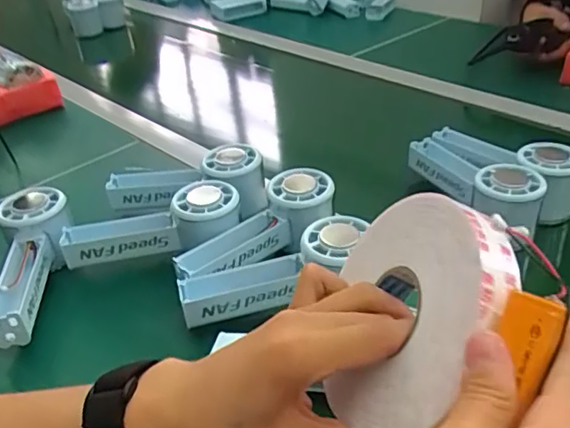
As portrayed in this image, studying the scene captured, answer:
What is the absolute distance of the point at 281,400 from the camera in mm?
239

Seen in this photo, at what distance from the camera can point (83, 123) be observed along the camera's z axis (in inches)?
30.76

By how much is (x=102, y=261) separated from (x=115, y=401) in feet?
0.736

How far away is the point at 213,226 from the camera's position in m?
0.466

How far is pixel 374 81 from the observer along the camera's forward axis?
831 mm

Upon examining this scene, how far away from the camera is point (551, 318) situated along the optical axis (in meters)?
0.188

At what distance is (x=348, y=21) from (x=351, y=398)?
0.975 m

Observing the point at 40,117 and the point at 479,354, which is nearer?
the point at 479,354

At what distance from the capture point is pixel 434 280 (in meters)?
0.237

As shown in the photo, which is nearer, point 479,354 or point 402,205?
point 479,354

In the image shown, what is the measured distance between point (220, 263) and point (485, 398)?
285mm

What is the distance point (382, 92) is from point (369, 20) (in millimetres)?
319

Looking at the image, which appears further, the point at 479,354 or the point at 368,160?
the point at 368,160

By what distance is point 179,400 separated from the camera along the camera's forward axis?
0.846 feet

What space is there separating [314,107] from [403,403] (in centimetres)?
81.5

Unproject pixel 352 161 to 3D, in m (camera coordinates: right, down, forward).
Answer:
(0.127, -0.098, 1.045)

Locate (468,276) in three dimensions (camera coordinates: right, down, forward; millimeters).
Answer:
(72, 25, 218)

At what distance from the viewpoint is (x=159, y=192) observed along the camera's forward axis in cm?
53.7

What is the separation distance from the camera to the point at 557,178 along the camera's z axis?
48.1 centimetres

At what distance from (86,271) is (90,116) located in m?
0.374

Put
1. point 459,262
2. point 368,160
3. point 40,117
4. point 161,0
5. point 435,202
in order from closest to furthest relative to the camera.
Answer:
point 459,262 → point 435,202 → point 40,117 → point 368,160 → point 161,0

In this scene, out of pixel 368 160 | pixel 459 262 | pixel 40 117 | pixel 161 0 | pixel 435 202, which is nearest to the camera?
pixel 459 262

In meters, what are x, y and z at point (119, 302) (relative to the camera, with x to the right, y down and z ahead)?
(-0.137, 0.074, 0.460)
